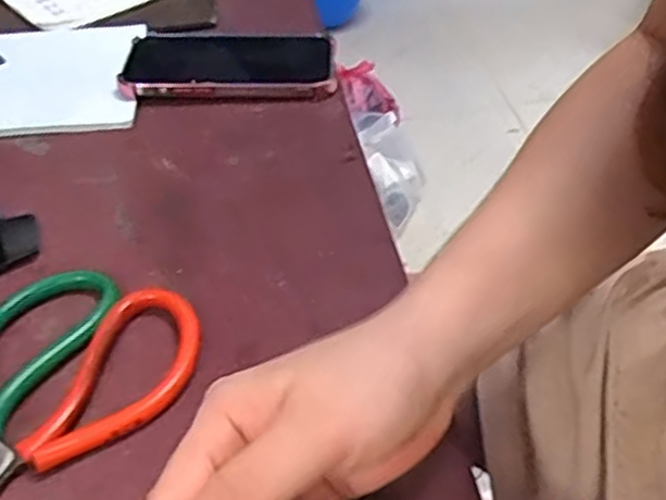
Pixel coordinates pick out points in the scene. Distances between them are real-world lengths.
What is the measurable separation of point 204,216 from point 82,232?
0.069 metres

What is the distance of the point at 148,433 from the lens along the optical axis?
1.097 ft

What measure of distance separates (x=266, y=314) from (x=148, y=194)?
0.407 feet

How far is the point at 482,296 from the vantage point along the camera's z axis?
0.940 feet

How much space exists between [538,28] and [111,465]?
2.077 m

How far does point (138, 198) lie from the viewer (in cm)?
45.1

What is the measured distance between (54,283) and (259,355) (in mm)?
115

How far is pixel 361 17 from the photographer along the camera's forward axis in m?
1.911

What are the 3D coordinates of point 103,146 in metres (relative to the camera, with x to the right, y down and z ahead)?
(-0.147, -0.067, 0.487)

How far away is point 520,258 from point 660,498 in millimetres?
179

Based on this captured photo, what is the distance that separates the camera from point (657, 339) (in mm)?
428

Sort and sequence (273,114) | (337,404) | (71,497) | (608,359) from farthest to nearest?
(273,114) → (608,359) → (71,497) → (337,404)

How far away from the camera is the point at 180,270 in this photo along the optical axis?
1.337ft

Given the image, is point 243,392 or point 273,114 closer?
point 243,392

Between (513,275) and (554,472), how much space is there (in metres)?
0.177

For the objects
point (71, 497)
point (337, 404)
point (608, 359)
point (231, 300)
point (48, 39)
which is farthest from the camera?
point (48, 39)

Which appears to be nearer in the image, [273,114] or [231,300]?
[231,300]

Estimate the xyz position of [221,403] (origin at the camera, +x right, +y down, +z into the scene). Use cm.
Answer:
(-3.8, 5.2, 25.6)

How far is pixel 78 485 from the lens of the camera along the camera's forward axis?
31.8 centimetres

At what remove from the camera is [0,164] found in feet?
1.586

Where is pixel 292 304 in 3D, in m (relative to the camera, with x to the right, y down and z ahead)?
(-0.021, 0.028, 0.390)

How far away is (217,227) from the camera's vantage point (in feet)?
1.421

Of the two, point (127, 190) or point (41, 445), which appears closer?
point (41, 445)
